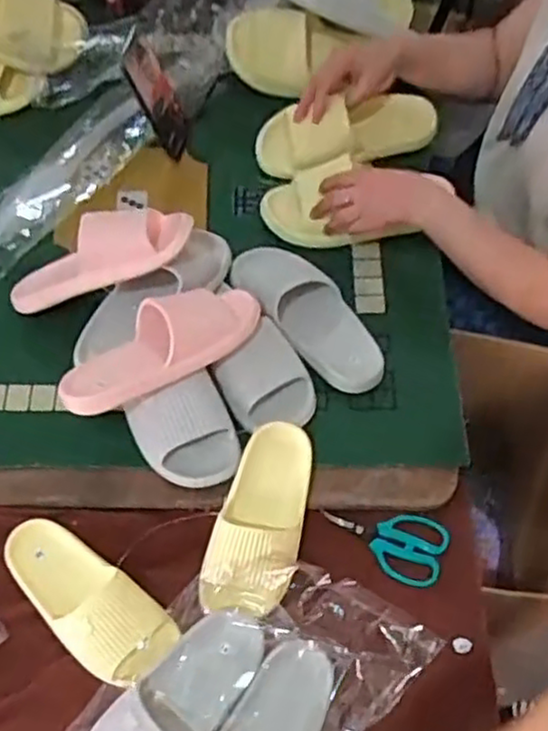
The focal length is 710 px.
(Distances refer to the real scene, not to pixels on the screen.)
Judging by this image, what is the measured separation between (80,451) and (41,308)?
201 mm

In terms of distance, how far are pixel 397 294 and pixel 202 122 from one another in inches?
17.03

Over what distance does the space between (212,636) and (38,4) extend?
3.334 feet

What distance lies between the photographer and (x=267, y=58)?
1220 mm

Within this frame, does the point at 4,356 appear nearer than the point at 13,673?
No

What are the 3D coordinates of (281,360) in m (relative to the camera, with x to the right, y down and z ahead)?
(0.009, 0.002, 0.929)

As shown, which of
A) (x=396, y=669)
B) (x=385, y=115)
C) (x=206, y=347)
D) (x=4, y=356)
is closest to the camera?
(x=396, y=669)

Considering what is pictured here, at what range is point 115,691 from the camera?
27.92 inches

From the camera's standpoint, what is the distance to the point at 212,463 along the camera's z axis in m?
0.854

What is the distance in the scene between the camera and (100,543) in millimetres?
810

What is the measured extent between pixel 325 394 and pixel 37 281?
402mm

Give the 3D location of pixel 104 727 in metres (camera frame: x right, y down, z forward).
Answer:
(-0.175, 0.370, 0.657)

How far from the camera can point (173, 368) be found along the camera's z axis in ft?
2.705

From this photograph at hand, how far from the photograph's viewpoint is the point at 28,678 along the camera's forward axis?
2.356 ft

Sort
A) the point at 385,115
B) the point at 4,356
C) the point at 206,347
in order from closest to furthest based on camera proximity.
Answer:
the point at 206,347, the point at 4,356, the point at 385,115

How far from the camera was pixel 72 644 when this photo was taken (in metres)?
0.728

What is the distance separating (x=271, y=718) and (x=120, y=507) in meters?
0.313

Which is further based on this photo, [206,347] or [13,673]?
[206,347]

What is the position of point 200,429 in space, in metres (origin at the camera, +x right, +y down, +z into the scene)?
(-0.089, 0.082, 0.851)

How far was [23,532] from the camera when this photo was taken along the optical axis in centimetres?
80.2

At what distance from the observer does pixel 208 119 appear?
122.0 centimetres

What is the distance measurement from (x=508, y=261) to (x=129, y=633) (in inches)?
26.26

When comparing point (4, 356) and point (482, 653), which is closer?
point (482, 653)
